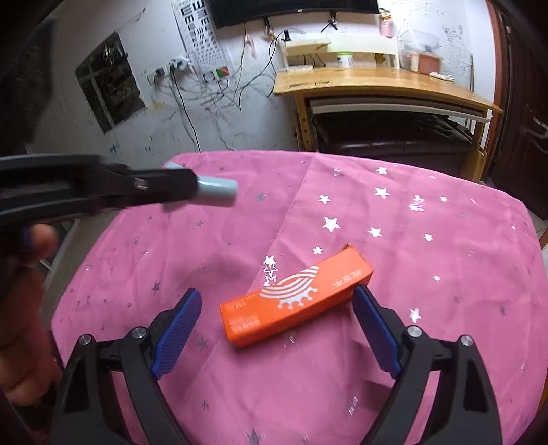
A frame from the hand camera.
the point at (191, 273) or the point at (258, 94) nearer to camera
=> point at (191, 273)
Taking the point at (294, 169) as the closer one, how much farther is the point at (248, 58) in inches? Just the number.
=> 27.6
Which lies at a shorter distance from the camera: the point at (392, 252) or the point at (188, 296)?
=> point at (188, 296)
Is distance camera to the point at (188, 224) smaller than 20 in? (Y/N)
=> Y.
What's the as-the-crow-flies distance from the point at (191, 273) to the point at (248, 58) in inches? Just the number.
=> 52.4
